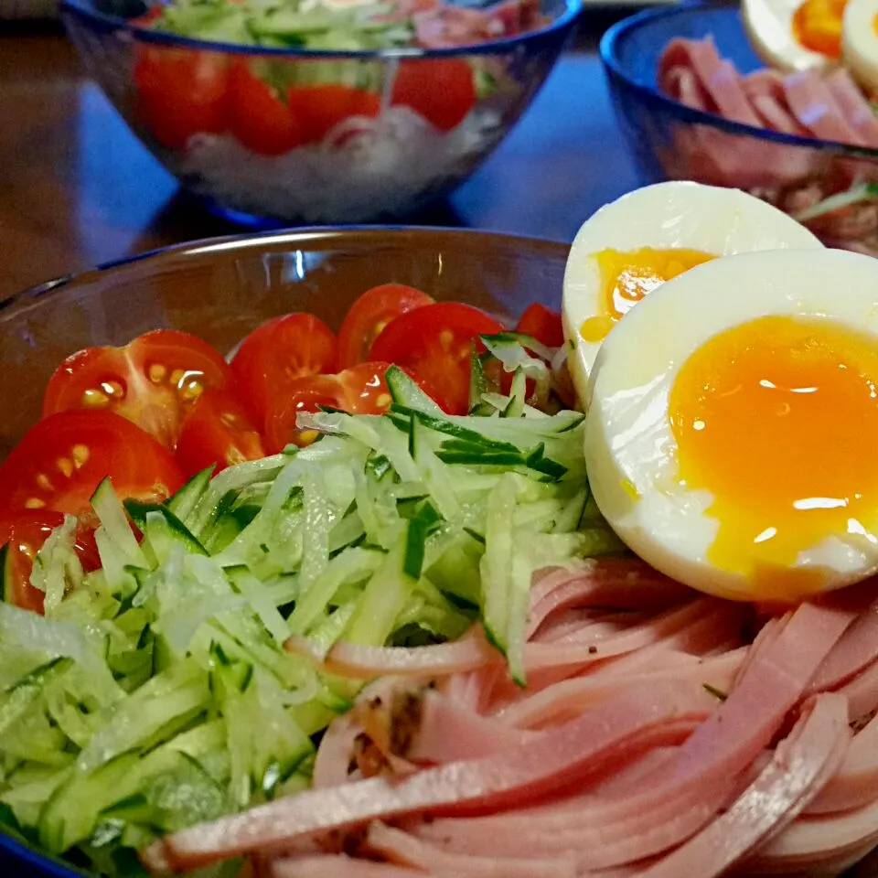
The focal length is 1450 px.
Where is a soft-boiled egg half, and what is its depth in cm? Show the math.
Position in the image: (658, 253)
Endpoints: (562, 308), (756, 198)
Span in pixels = √((756 − 562)² + (308 − 198)²) = 223 px
Physical span ≈ 3.7 cm
Depth = focal length × physical span / span in pixels = 1450 × 3.7 / 223 = 24.1 cm
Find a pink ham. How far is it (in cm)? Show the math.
Position in the image: (443, 785)
Endpoints: (150, 858), (703, 707)
Span in pixels = √((703 − 150)² + (858 − 707)²) = 573 px
Physical span ≈ 6.9 cm
Depth = focal length × physical span / span in pixels = 1450 × 6.9 / 573 = 17.5 cm
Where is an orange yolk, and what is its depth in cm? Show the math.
Position in the image: (634, 282)
Endpoints: (579, 328), (696, 250)
Span in pixels = √((696 − 579)² + (328 − 250)²) = 141 px
Physical span ≈ 2.3 cm
Depth = focal length × physical span / span in pixels = 1450 × 2.3 / 141 = 23.7 cm
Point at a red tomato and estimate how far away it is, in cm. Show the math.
Position in the image: (140, 380)
Endpoints: (47, 390), (230, 371)
Span in pixels = √((230 − 47)² + (390 − 371)²) = 184 px
Physical span ≈ 3.1 cm
Depth = focal length × physical span / span in pixels = 1450 × 3.1 / 184 = 24.4 cm
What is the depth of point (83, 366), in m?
0.243
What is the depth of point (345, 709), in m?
0.183
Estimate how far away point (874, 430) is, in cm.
19.8
